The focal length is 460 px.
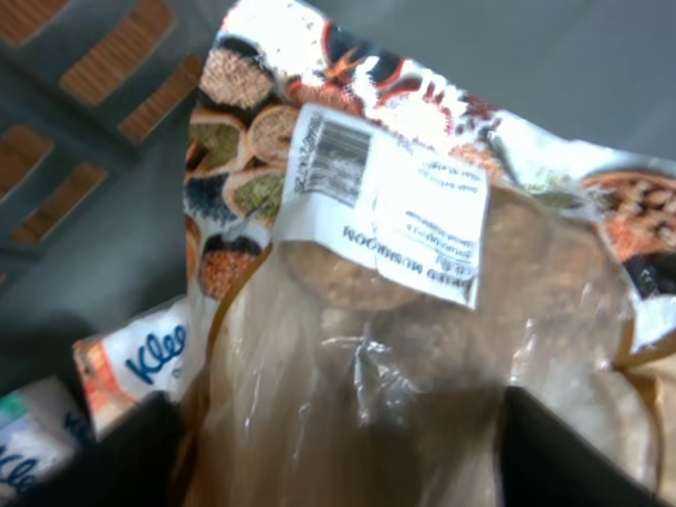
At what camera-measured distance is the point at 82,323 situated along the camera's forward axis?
131 millimetres

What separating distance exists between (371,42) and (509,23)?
0.147 feet

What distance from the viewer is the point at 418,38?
142 millimetres

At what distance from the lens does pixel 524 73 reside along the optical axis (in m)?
0.145

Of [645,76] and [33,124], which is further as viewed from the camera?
[645,76]

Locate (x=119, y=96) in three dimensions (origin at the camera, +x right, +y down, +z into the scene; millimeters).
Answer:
(-48, -34, 98)

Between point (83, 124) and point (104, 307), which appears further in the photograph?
point (104, 307)

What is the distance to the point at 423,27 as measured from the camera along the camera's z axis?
0.467 feet

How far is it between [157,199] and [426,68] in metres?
0.090

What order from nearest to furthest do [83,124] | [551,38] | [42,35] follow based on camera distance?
[42,35]
[83,124]
[551,38]

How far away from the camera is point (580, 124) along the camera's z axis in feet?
0.480

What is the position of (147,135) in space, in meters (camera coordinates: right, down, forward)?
(-0.050, -0.031, 0.117)

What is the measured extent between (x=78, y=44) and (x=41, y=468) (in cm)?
9.8

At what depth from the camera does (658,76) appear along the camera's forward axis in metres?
0.148

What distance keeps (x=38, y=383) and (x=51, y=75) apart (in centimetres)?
8.8

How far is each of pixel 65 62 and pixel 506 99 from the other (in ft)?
0.397

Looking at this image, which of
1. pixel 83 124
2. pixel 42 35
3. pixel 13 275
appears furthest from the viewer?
pixel 13 275

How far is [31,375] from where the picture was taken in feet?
0.425

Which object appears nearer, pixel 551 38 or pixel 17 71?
pixel 17 71

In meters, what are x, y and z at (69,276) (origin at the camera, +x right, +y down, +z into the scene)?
(-0.077, 0.007, 0.128)

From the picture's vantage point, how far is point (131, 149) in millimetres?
115

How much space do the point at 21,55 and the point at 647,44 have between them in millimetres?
172

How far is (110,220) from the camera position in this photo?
0.127m
